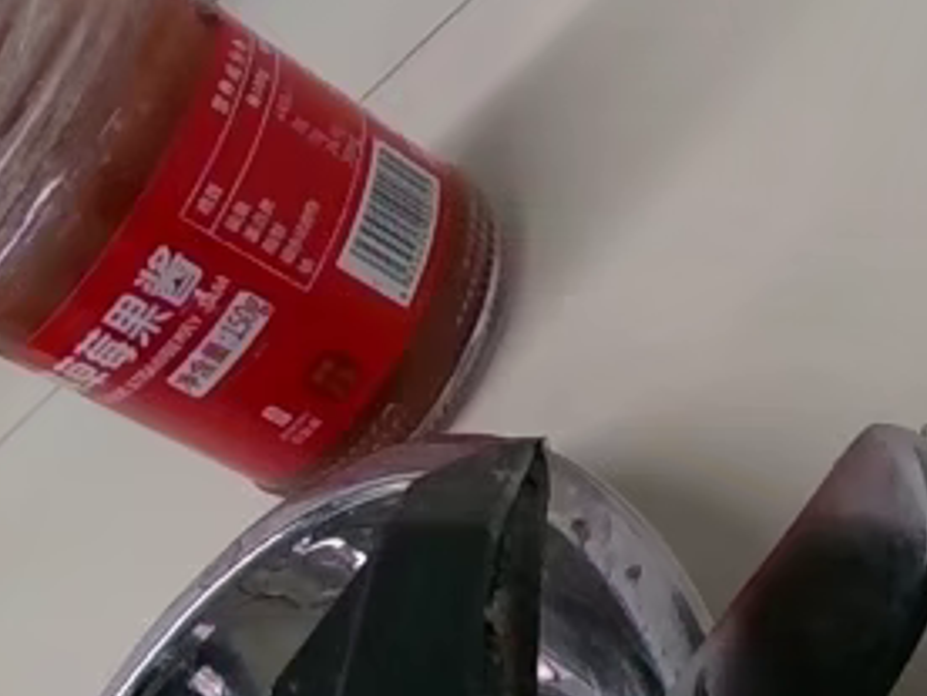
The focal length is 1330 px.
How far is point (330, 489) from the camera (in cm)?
14.5
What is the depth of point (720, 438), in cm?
14.8
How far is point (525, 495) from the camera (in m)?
0.091
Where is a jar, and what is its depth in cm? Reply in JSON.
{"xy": [115, 189], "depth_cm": 17.1}
